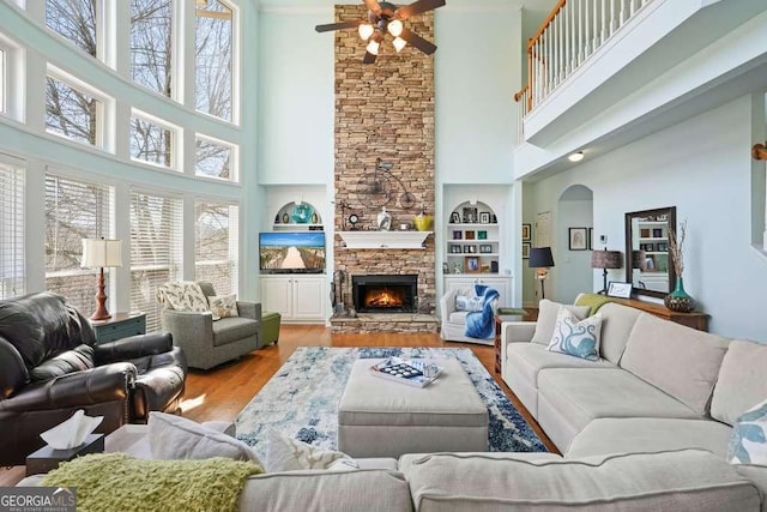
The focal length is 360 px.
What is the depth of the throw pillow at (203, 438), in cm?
98.7
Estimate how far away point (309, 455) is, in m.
1.05
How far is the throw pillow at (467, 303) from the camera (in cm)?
533.6
